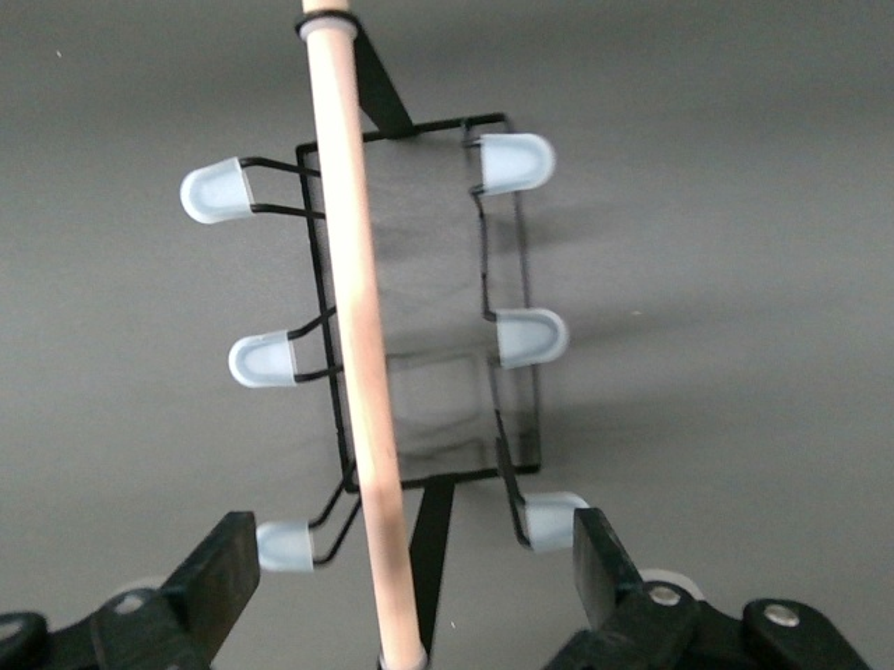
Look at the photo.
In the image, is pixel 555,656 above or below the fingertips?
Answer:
below
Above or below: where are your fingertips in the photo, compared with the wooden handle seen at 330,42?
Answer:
below
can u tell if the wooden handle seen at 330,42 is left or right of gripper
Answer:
left
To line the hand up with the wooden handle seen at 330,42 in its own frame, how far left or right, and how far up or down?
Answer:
2.6 cm left; 15.1 cm up
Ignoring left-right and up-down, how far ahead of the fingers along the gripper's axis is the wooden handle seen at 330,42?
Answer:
1.0 cm
